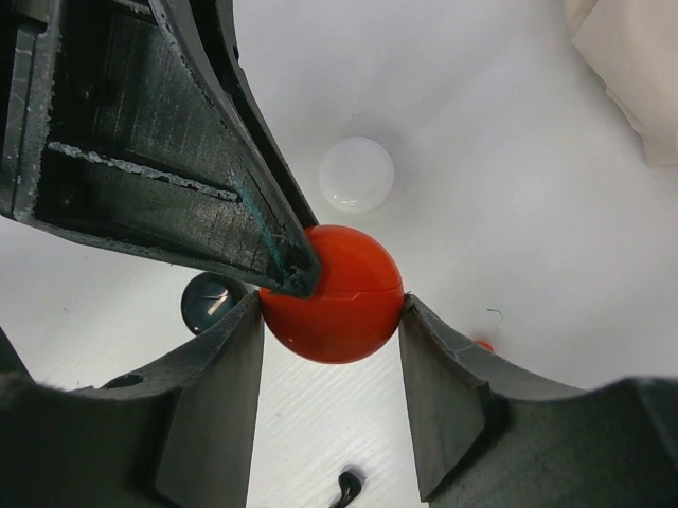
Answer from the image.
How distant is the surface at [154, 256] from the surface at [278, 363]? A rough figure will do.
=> approximately 18 cm
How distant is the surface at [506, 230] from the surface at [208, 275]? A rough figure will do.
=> approximately 20 cm
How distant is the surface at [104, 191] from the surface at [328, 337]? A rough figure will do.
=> approximately 8 cm
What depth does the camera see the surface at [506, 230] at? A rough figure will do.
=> approximately 26 cm
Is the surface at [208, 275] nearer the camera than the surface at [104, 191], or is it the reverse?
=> the surface at [104, 191]
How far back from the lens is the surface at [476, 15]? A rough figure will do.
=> approximately 27 cm
